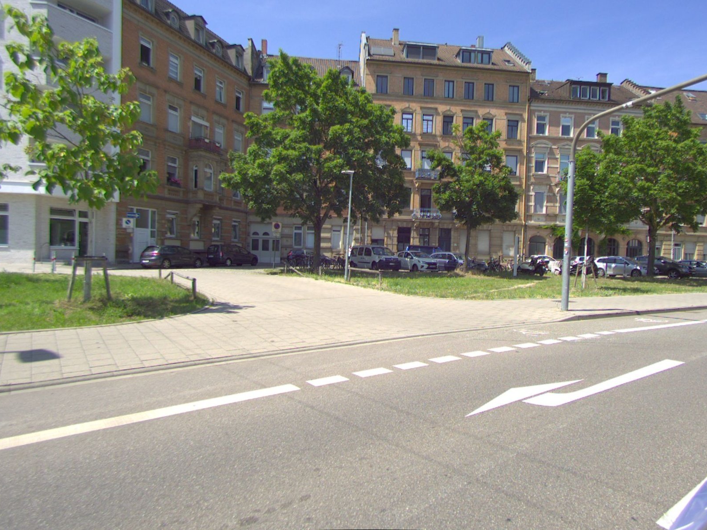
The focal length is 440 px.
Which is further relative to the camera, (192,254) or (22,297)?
(192,254)

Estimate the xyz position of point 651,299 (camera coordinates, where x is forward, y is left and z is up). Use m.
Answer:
(15.94, -11.13, -1.25)

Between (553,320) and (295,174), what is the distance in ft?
45.2

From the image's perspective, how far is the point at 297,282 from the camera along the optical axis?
59.6 feet

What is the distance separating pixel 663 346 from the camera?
769 cm

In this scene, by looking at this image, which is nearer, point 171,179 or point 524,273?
point 524,273

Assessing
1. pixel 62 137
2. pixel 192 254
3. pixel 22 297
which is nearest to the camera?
pixel 62 137

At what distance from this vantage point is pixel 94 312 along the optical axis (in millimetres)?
9106

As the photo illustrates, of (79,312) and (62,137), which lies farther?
(62,137)

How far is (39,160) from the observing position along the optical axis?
28.3 ft

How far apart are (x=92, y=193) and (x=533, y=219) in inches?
1573

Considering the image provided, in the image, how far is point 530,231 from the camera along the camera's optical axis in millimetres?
41910

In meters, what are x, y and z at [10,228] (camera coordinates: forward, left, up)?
(25.14, 19.00, 1.98)

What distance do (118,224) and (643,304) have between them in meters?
28.6

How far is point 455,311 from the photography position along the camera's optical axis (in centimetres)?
1134

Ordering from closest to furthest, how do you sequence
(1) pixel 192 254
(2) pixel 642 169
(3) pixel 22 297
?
(3) pixel 22 297, (2) pixel 642 169, (1) pixel 192 254

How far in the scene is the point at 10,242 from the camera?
2518 centimetres

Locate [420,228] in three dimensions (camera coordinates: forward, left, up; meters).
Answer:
(46.24, -7.15, 3.73)

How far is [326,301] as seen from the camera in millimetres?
12309

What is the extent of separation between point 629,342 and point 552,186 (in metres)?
37.7

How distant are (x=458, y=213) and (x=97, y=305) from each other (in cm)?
2134

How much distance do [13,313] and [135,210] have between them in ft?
74.5

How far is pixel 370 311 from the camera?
10689 millimetres
